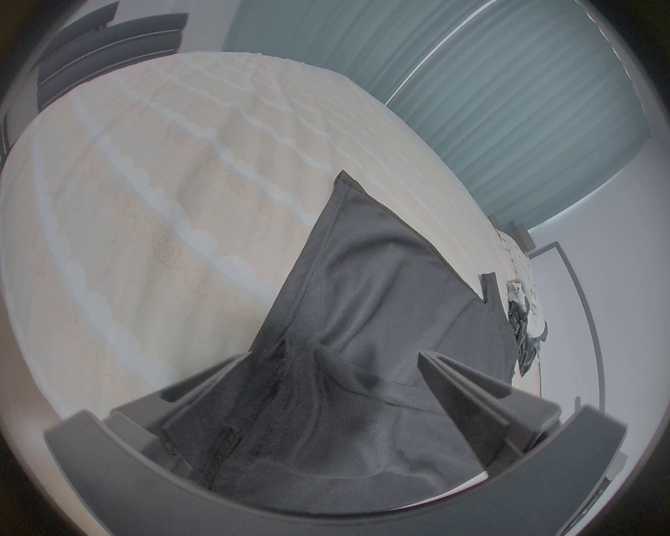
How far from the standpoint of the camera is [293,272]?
0.424 feet

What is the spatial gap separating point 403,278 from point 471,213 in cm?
78.4

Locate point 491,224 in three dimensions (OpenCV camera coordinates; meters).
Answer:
(1.162, -0.320, 1.059)

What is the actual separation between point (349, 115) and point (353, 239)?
15.91 inches

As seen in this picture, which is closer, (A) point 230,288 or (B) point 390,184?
(A) point 230,288

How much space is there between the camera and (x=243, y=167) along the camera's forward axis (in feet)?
0.47

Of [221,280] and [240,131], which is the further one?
[240,131]

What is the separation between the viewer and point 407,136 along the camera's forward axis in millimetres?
640

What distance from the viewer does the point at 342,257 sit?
0.489 ft

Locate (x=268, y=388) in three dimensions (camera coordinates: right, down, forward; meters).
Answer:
(-0.036, 0.067, 0.086)

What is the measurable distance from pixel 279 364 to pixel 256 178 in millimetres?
150

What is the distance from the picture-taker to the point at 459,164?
1153mm

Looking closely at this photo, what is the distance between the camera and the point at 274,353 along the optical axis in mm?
96

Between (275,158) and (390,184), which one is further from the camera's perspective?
(390,184)

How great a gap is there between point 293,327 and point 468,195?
130.4 centimetres

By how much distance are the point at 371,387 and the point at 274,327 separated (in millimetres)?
78

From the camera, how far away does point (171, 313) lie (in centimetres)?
7.8

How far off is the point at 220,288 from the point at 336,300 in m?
0.08

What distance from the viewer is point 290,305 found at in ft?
0.38

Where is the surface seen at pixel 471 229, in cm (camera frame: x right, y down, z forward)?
(48.0, -13.5, 53.2)

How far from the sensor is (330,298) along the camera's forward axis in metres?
0.13

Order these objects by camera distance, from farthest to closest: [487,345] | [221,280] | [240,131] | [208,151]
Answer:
[487,345], [240,131], [208,151], [221,280]

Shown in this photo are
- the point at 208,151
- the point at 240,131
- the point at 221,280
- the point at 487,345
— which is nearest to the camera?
the point at 221,280
